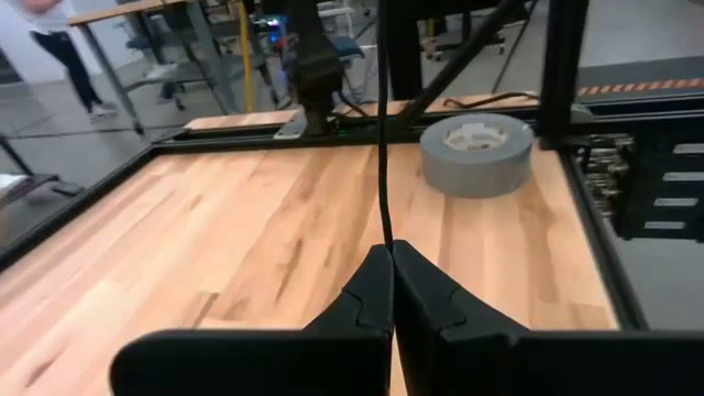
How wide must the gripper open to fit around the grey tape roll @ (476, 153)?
129 mm
